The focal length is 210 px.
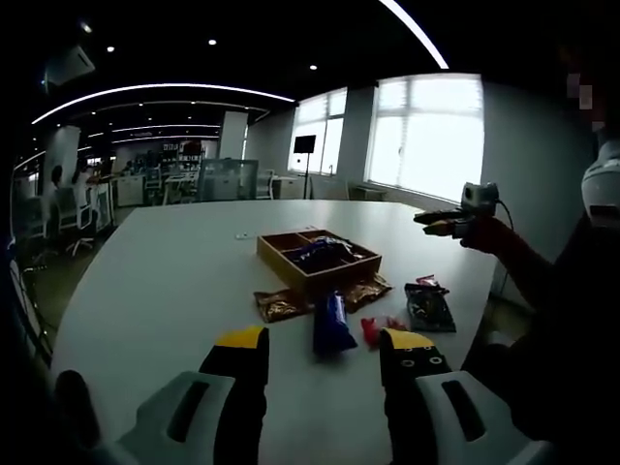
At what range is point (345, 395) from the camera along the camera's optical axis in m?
0.16

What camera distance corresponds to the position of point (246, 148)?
517.3 cm

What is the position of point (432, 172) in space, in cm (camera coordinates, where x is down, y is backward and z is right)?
(-79.1, -219.5, 139.5)

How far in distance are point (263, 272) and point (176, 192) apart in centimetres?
370.9

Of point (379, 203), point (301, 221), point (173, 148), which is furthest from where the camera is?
point (173, 148)

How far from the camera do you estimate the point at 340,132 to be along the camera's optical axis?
3283 millimetres

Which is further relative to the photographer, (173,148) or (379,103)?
(173,148)

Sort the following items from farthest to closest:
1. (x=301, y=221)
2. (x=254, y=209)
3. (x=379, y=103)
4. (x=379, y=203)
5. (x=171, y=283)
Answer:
(x=379, y=103)
(x=379, y=203)
(x=254, y=209)
(x=301, y=221)
(x=171, y=283)

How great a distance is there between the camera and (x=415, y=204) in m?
2.42

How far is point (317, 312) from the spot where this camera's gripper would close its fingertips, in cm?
15.0

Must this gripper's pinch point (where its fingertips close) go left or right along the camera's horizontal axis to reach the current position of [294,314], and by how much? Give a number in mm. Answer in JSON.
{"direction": "left", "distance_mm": 38}

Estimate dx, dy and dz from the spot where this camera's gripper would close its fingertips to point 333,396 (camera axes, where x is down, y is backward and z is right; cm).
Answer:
(11.4, -3.6, 1.5)

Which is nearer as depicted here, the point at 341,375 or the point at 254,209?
the point at 341,375

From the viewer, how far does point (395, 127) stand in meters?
2.47

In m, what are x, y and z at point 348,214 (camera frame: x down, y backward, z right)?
(-0.112, -1.056, 0.141)

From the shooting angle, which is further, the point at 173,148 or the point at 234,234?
the point at 173,148

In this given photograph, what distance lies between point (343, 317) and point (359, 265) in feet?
0.55

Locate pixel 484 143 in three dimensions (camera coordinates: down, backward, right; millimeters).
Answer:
(-1047, -1570, 1860)

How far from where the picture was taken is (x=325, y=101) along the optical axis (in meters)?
3.46

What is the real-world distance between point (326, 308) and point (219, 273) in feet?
0.77

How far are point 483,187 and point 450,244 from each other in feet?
1.80

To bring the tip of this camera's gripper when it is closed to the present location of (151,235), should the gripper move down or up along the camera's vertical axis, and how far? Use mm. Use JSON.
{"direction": "up", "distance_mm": 51}

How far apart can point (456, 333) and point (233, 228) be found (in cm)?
65.9

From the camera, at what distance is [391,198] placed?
105.38 inches

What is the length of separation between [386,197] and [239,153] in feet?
13.57

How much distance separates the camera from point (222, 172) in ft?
4.10

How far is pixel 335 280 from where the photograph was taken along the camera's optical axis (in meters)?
0.35
